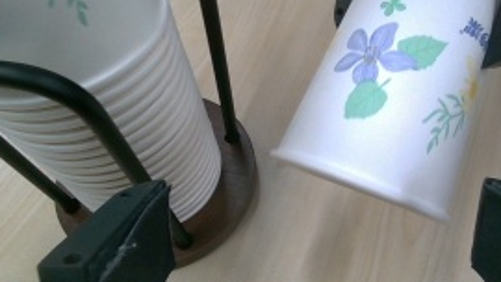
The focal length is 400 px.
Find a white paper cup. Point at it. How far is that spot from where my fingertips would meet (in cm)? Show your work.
Where the fingertips would meet: pixel (318, 203), depth ≈ 11.4 cm
White paper cup: pixel (377, 134), depth ≈ 12.0 cm
Ahead = object depth - fingertip depth = 12.0 - 11.4 = 0.6 cm
Right of the fingertips ≈ 1.8 cm
Down from the fingertips ≈ -2.0 cm
Distance = √(ahead² + right² + down²) = √(0.6² + 1.8² + (-2.0)²) = 2.8 cm
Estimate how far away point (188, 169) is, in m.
0.179
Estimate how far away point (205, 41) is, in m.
0.284
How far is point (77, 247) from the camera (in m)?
0.067
